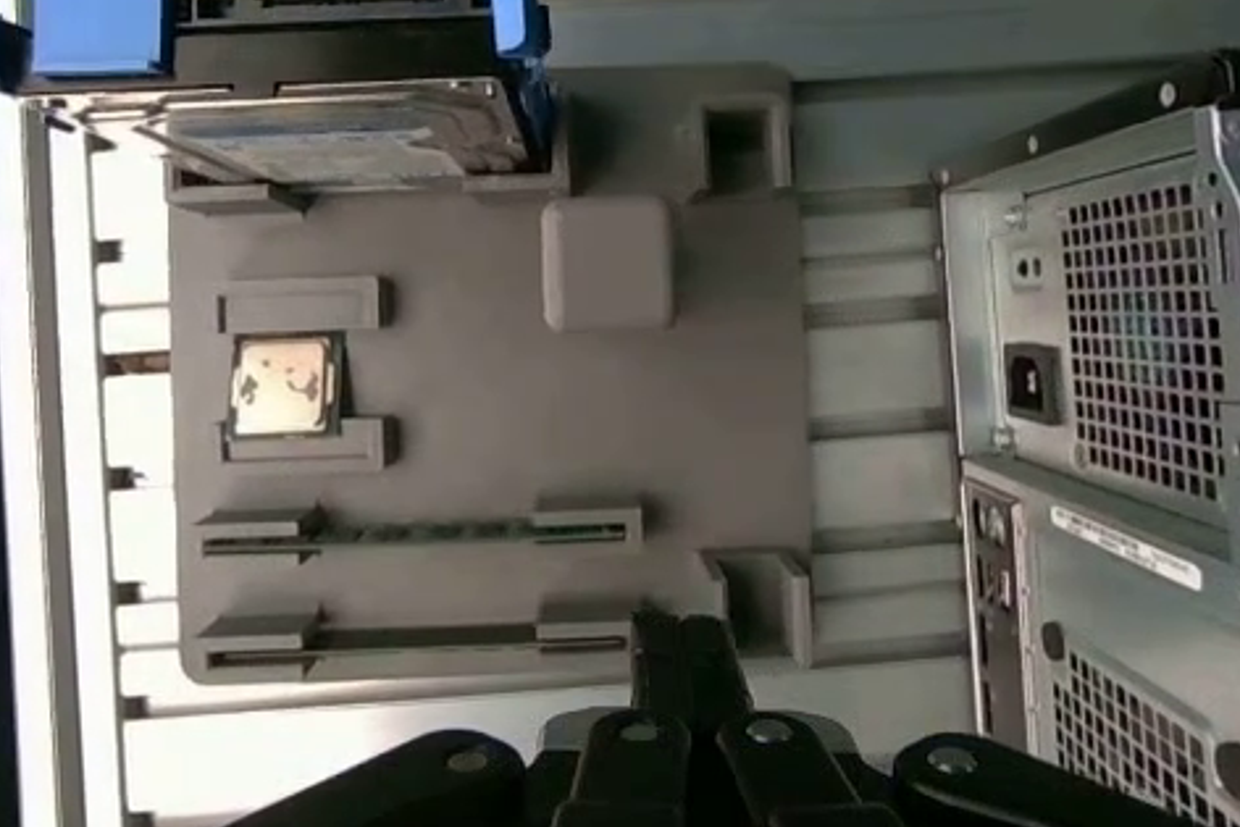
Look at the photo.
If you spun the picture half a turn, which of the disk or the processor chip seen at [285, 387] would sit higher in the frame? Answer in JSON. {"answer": "the processor chip"}
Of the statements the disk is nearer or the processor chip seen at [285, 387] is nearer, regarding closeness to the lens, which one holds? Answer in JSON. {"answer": "the disk is nearer"}
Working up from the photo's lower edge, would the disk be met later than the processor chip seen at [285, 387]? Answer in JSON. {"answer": "yes"}
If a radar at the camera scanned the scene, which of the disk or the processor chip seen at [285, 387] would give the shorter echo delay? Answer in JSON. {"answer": "the disk"}
